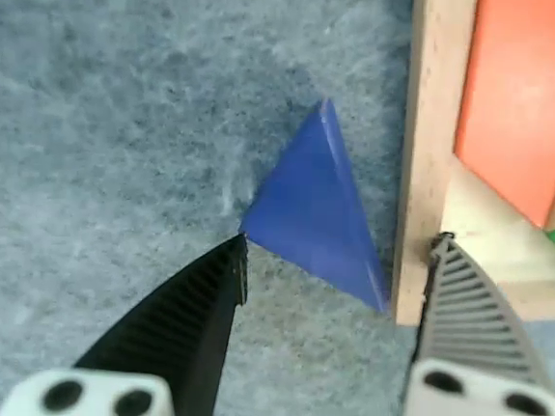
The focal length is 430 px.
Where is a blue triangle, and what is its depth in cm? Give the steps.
Position in the image: (305, 217)
Edges: (248, 237), (360, 203)
Size in pixels = sqrt((360 - 248)**2 + (237 - 203)**2) = 117 px
Real size ~ 3.2 cm
Depth = focal length * real size / size in pixels = 430 * 3.2 / 117 = 11.8 cm
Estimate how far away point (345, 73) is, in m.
0.098
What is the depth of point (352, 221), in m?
0.109
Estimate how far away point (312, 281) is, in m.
0.136
